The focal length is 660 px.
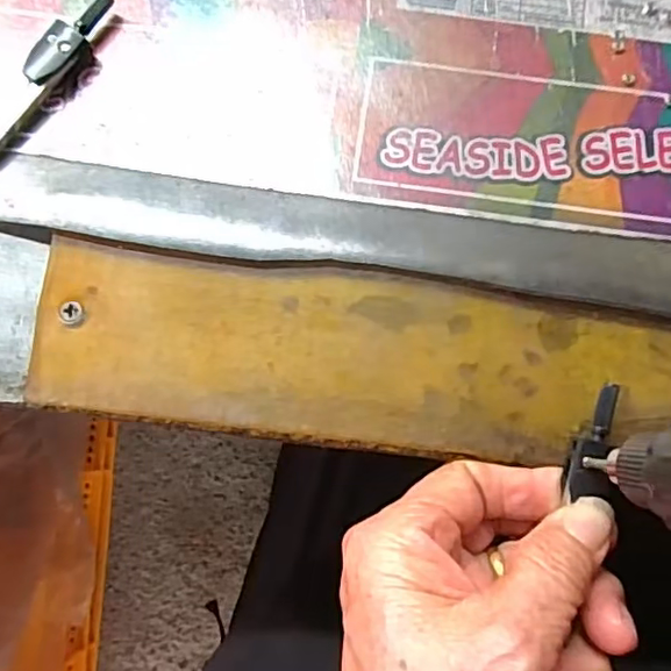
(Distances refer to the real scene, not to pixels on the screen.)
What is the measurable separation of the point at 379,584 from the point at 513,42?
7.51 inches

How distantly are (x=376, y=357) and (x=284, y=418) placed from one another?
0.036 meters

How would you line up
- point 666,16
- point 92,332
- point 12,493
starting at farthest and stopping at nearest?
1. point 12,493
2. point 666,16
3. point 92,332

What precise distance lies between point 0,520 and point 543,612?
451 mm

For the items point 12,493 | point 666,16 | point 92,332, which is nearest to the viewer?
point 92,332

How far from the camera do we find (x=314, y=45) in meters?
0.239

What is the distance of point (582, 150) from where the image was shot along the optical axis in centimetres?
23.4

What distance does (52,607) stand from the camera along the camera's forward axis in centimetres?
55.1

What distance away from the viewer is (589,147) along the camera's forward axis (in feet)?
0.768

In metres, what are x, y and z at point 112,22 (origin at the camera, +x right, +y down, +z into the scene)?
(-0.082, -0.115, 0.241)

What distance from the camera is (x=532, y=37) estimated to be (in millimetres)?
242

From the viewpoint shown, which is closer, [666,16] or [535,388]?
[535,388]

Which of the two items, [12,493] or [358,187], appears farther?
[12,493]

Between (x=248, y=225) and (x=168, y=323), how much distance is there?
0.043m

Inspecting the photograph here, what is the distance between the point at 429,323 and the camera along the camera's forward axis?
0.222m

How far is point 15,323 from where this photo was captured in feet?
0.720

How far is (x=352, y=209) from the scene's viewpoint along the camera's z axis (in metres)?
0.225

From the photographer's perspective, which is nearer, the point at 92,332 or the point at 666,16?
the point at 92,332

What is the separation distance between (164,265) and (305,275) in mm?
48

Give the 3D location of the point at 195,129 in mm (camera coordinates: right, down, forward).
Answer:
(-50, -73, 232)

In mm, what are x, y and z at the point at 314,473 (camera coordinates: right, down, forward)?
(-13, 86, 404)

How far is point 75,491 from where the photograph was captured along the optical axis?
562mm

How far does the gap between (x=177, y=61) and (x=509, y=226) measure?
13.3 cm
